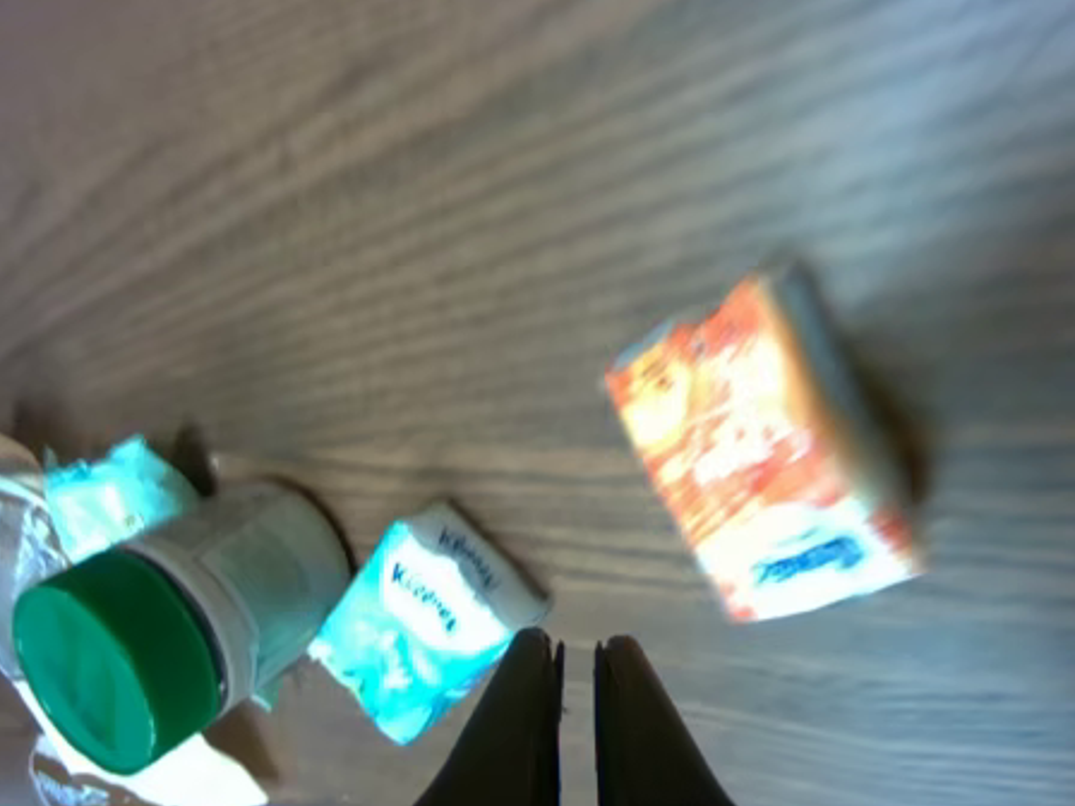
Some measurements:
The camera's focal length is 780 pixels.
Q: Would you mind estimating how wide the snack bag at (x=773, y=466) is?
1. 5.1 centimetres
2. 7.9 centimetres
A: 1
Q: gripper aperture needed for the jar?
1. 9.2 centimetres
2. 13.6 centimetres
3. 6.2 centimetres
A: 3
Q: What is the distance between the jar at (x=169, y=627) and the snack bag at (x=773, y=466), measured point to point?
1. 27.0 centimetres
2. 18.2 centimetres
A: 2
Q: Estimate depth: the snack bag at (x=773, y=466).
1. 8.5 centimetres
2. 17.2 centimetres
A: 2
